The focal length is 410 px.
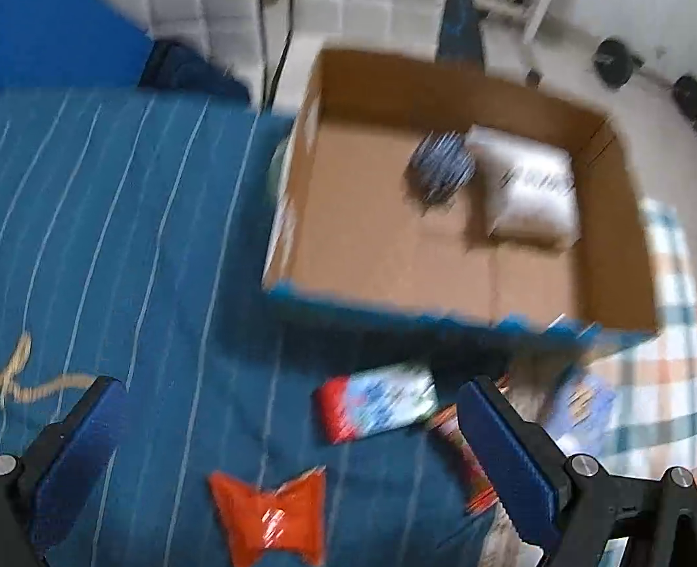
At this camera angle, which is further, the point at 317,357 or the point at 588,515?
the point at 317,357

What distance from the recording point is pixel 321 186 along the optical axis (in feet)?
1.342

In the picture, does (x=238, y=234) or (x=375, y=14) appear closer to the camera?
(x=238, y=234)

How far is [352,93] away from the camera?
381 millimetres

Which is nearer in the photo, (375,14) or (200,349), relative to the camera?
(200,349)

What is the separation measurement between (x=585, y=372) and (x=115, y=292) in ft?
1.620

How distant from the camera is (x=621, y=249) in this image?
0.359 meters

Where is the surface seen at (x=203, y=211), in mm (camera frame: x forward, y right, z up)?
(386, -146, 72)

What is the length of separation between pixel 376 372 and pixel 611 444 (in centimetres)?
29.4

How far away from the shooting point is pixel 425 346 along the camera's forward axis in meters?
0.370

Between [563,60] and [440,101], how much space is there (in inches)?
82.09

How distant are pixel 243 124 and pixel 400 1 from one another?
73.2cm

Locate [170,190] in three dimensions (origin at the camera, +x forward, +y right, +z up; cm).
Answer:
(38.7, -18.5, 9.7)

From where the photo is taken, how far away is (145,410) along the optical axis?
0.314 meters

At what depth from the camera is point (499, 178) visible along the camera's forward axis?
1.264 ft

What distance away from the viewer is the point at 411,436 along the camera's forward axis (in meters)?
0.343

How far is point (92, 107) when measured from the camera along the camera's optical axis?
40.2 cm

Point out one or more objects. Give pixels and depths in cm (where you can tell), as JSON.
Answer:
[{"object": "red-blue packet", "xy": [377, 402], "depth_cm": 32.9}, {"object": "blue striped bedcover", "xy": [77, 234], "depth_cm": 35.1}, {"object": "open cardboard box", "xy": [307, 181]}, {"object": "white pillow", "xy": [528, 195], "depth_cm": 36.2}, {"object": "orange packet", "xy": [271, 518], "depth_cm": 30.0}, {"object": "blue-white yarn ball", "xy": [442, 164], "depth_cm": 38.4}]
